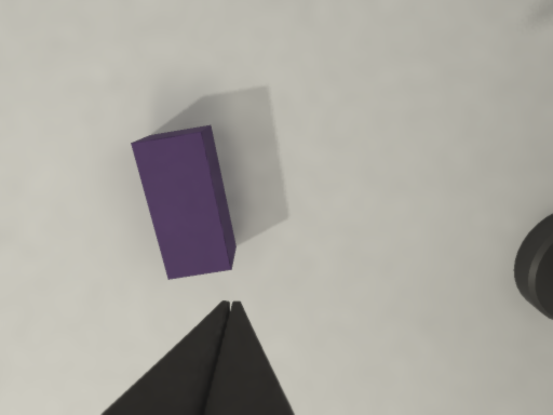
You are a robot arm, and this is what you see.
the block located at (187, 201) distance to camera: 234 mm.
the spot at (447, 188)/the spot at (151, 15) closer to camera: The spot at (151, 15).
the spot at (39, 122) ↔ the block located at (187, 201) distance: 118 mm.
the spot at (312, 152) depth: 266 mm.
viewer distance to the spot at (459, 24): 243 mm.
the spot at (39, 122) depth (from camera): 256 mm.
